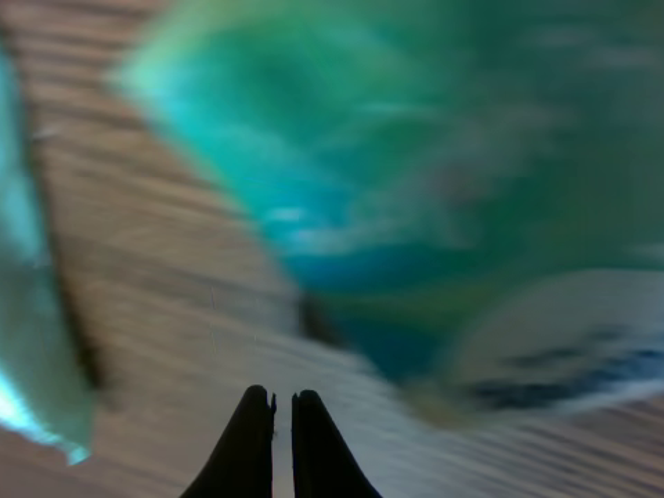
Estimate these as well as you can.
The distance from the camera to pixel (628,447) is 9.9 cm.
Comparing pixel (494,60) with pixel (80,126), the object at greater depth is pixel (80,126).
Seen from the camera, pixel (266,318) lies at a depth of 10.8 cm.
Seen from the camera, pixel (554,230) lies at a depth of 8.0 cm.
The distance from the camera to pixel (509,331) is 9.2 cm.
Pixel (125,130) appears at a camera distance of 9.2 cm.
